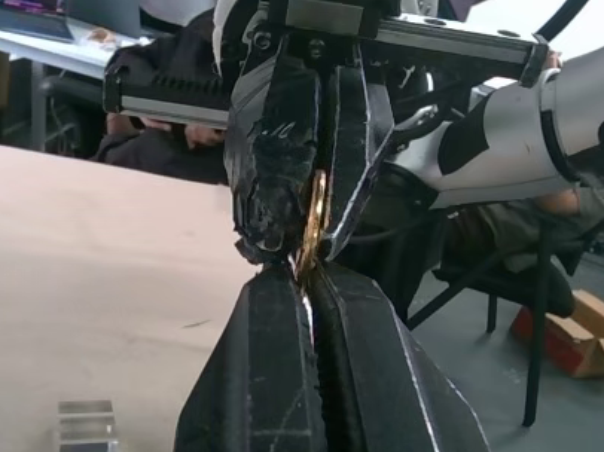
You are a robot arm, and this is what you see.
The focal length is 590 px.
- Measure how much further back pixel 81,197 is relative to pixel 124,445.
- By about 10.3 inches.
- Hey, which is nearer the camera, pixel 521,94 or pixel 362,37?
- Closer: pixel 362,37
- Depth estimate for pixel 475,40, please.
- Roughly 6.4 inches from the viewpoint.
- Pixel 473,40 is how far from the camera?
- Estimated at 6.4 inches.
- Distance, pixel 521,94 to pixel 81,197?
- Looks like 16.4 inches.
